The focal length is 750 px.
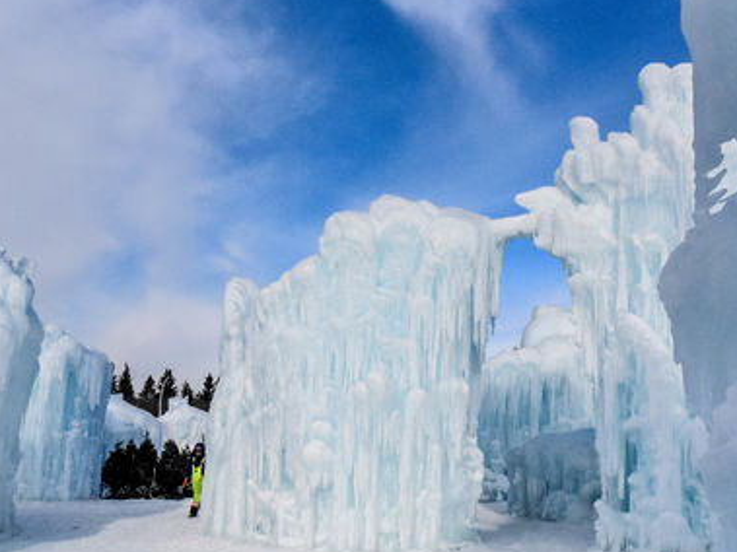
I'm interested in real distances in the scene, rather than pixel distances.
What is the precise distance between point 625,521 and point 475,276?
4518mm

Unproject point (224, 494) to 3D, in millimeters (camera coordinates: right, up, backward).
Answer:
(-2487, -3783, -12641)

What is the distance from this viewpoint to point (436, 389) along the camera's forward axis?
11993 mm

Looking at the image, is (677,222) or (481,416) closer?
(677,222)

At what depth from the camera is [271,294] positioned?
533 inches

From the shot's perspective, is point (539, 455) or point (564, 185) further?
point (539, 455)

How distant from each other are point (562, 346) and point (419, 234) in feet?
37.2

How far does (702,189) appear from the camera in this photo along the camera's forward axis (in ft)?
11.6

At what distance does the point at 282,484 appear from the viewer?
1221 cm

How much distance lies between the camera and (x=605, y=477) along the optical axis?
1226 centimetres

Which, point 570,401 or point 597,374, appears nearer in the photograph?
point 597,374

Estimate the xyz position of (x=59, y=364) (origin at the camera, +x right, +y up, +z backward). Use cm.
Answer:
(-958, -274, -2259)

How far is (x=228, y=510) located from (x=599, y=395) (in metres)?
6.59

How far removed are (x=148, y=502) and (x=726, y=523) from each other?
20.7 meters

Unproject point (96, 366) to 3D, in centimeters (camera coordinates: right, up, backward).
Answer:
(-901, -299, -2421)

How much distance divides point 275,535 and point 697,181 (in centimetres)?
1003

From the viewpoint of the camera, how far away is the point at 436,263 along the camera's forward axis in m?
12.5

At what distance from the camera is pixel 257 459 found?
12.5 meters

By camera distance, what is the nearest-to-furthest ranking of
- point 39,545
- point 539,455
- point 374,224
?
point 39,545 → point 374,224 → point 539,455

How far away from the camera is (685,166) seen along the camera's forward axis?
12.6m

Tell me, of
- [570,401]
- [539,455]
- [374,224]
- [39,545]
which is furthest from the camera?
[570,401]

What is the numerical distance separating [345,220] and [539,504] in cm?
875

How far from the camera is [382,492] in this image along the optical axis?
1156 cm
